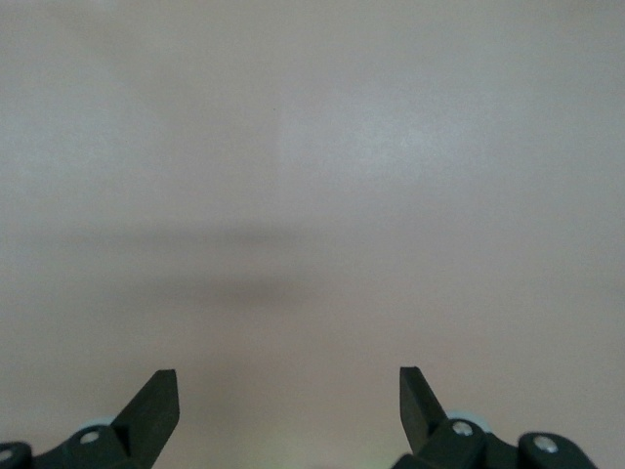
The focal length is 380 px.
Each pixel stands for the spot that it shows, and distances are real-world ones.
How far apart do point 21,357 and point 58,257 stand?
7.94 inches

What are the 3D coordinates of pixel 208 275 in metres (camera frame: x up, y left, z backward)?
(-0.066, 0.180, -0.639)

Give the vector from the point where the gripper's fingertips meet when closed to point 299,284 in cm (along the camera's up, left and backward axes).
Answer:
(-2.2, 1.5, -47.3)

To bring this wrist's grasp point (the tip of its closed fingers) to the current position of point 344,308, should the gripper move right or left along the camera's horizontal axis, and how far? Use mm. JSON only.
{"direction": "right", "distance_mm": 60}

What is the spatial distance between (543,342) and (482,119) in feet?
1.276

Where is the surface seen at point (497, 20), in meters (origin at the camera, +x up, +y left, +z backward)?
(0.326, -0.275, -0.564)

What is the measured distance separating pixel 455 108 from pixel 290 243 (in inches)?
13.26

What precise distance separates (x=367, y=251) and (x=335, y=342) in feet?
0.551

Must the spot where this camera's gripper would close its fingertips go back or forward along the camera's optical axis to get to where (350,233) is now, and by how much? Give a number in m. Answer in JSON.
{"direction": "forward", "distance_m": 0.457}

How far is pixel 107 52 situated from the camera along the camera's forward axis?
0.588m

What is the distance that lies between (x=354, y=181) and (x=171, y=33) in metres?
0.365

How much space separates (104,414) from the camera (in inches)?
26.98

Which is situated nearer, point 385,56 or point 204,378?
point 385,56

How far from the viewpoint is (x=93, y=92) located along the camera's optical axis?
0.598 meters

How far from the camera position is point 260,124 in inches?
23.57

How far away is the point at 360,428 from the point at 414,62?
62.4 cm

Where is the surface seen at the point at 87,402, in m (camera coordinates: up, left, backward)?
(-0.302, 0.414, -0.681)

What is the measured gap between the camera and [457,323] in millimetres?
639

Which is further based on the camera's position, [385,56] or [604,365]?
[604,365]

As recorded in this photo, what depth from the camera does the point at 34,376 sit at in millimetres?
676

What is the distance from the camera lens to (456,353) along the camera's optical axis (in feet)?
2.124

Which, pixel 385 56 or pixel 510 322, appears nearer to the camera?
pixel 385 56

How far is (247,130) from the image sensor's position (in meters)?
0.601

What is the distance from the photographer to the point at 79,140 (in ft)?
2.001

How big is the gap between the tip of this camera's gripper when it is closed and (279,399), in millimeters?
559
